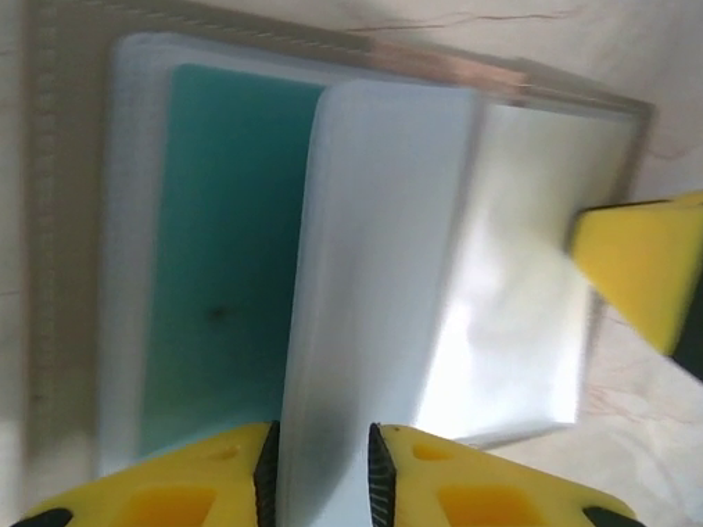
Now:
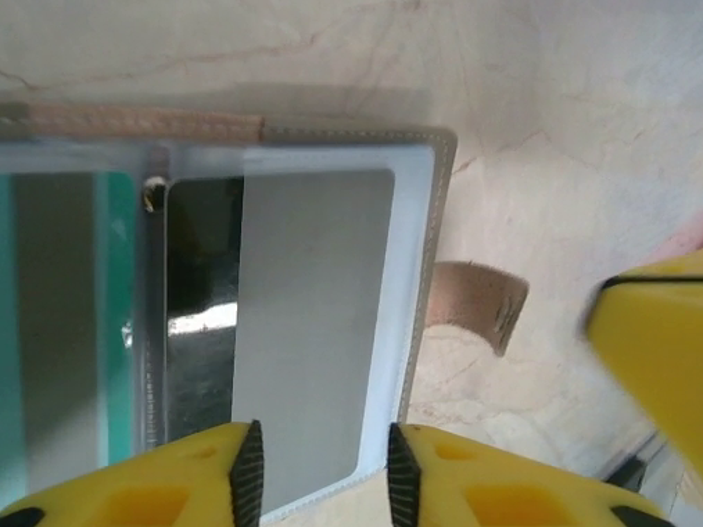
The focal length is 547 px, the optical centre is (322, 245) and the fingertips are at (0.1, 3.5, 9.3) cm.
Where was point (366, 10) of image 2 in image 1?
out of view
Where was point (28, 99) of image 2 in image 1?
[372, 36]
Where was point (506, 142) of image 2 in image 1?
out of view
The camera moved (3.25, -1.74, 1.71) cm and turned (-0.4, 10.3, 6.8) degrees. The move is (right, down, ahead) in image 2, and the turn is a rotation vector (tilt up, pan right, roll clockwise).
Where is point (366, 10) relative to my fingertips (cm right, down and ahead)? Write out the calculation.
Match in image 1: out of view, so can't triangulate
Depth ≈ 13.0 cm
Right of the camera = (x − centre x) × depth ÷ focal length = (366 − 322) × 13.0 ÷ 547 = 1.0 cm
Down from the camera = (y − centre y) × depth ÷ focal length = (10 − 245) × 13.0 ÷ 547 = -5.6 cm
From the fingertips = (right, down, depth) − fingertips = (1.0, -5.6, 13.0) − (0.1, 3.5, 9.3) = (0.9, -9.1, 3.7) cm
Between the fingers? no
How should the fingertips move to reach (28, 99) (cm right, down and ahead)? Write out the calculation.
Match in image 1: (372, 36)
Lens distortion: small
Corrected for the turn = (372, 36) rotated by (0.4, -10.3, -6.8) degrees = (248, 32)
Parallax in x = 248 − 28 = 220 px
Pixels from centre = 248 − 322 = -74 px
Depth = (focal length × move right − pixels from centre × move ahead) ÷ parallax = (547 × 3.25 − (-74) × 1.71) ÷ 220 = (1777.75 − (-126.54)) ÷ 220 = 1904.29 ÷ 220 = 8.7 cm
Right of the camera = (x − centre x) × depth ÷ focal length = (28 − 322) × 8.7 ÷ 547 = -4.7 cm
Down from the camera = (y − centre y) × depth ÷ focal length = (99 − 245) × 8.7 ÷ 547 = -2.3 cm
From the fingertips = (right, down, depth) − fingertips = (-4.7, -2.3, 8.7) − (0.1, 3.5, 9.3) = (-4.8, -5.8, -0.6) cm
Between the fingers? no
